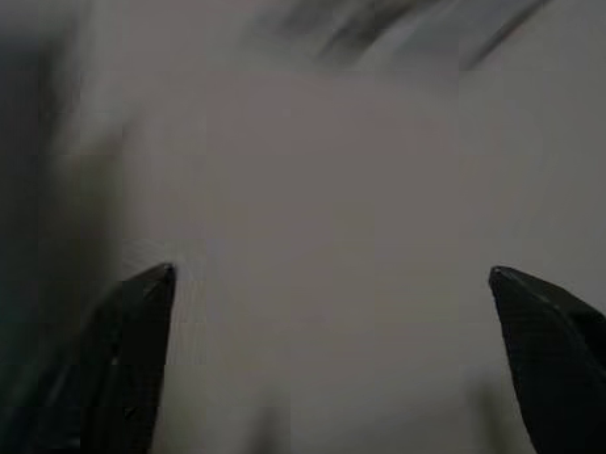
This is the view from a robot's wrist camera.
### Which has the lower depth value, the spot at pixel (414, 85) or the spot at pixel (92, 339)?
spot at pixel (92, 339)

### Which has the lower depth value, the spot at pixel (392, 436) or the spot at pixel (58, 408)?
spot at pixel (58, 408)

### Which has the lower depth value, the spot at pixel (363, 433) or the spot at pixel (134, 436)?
spot at pixel (134, 436)

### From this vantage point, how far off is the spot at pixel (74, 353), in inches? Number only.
3.1

